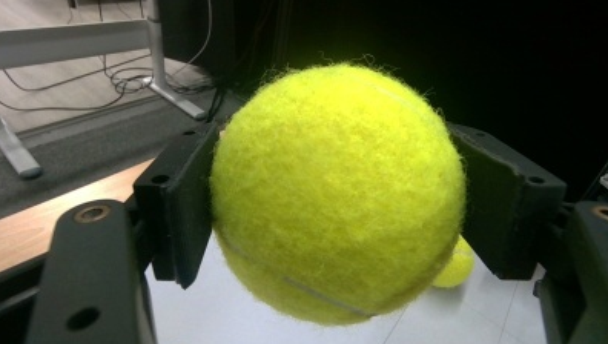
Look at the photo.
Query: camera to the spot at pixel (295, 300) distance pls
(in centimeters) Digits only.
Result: 8.6
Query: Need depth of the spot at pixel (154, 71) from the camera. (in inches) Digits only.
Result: 75.3
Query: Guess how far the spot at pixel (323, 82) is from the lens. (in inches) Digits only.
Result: 3.3
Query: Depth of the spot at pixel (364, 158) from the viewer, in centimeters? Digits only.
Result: 7.6
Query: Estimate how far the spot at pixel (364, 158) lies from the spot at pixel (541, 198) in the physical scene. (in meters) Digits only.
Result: 0.042
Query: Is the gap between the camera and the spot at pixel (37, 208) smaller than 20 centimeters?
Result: Nope
